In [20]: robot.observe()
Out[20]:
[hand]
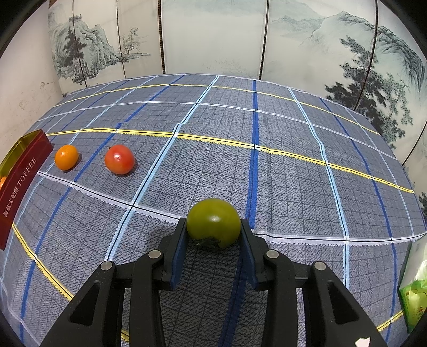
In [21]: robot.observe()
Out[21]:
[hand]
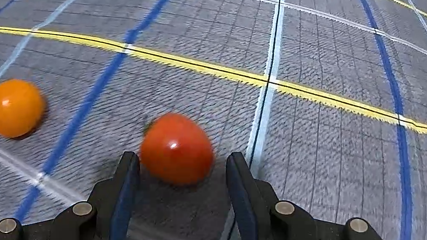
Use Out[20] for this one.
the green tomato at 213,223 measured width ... 0.035 m
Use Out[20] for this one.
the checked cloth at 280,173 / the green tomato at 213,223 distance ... 0.107 m
